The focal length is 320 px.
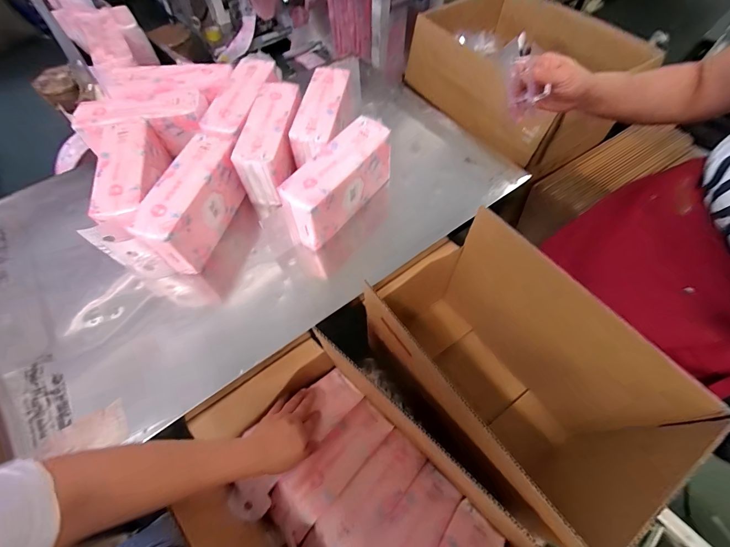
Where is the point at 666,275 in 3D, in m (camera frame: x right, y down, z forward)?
(0.445, 0.003, 0.476)

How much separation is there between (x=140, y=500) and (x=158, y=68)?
2.805 ft

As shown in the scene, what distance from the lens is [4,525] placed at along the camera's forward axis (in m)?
0.235

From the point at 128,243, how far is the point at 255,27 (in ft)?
7.964

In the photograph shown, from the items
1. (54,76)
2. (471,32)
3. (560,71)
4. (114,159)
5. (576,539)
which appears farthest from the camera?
(54,76)

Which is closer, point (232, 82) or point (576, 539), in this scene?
point (576, 539)

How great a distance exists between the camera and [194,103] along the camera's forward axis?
0.715 m

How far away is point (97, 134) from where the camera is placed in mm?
682

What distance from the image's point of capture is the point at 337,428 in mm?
613

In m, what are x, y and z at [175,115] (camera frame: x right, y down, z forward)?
(-0.411, -0.343, 0.699)

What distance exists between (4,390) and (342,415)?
560mm

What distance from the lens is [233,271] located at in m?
0.777

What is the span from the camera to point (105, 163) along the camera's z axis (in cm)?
62.3

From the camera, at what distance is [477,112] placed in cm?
106.2

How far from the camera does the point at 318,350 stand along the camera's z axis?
592mm

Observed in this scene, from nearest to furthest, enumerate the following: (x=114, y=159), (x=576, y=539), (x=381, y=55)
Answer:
(x=576, y=539), (x=114, y=159), (x=381, y=55)

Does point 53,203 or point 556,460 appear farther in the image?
point 53,203

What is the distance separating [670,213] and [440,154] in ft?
1.600

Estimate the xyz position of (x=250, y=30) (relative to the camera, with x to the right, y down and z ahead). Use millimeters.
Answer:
(-806, -1720, 2280)

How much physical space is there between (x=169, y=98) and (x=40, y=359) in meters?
0.575

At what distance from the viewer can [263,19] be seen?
217.4 cm

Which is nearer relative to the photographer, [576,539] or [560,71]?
[576,539]

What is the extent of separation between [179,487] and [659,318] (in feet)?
2.255
